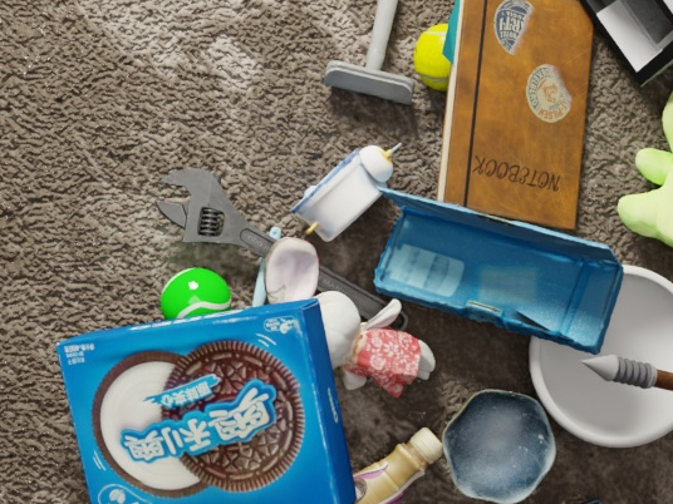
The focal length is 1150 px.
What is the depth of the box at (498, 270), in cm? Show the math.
Edges: (388, 240), (615, 304)
Real span ~ 21.8 cm
Apparent span = sqrt((615 - 388)**2 + (304 - 240)**2) = 236 px
Distance = focal length * real span / apparent span = 1150 * 21.8 / 236 = 106.2 cm
